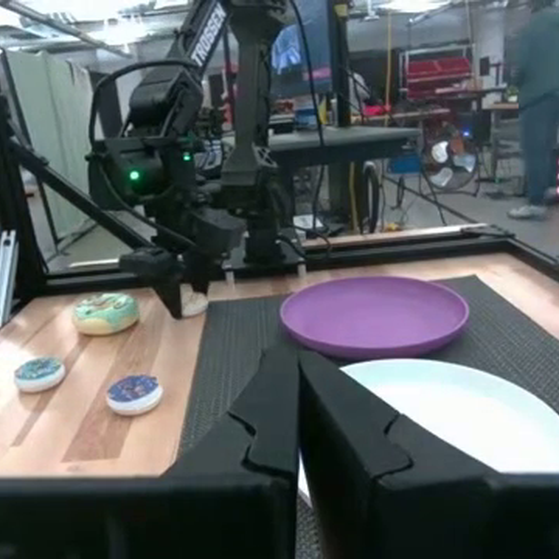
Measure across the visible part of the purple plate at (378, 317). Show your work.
Real span ≈ 19.1 cm
Edges: (281, 318), (466, 318)
Span in pixels = 466 − 281 = 185 px
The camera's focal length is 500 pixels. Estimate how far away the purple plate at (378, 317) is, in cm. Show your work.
Distance from the camera = focal length × real span / span in pixels = 500 × 19.1 / 185 = 51.6 cm
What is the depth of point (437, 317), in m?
0.533
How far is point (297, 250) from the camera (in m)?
0.759
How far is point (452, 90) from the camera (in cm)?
357.3
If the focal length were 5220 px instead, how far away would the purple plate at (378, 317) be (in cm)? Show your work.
Distance from the camera = focal length × real span / span in pixels = 5220 × 19.1 / 185 = 538.9 cm
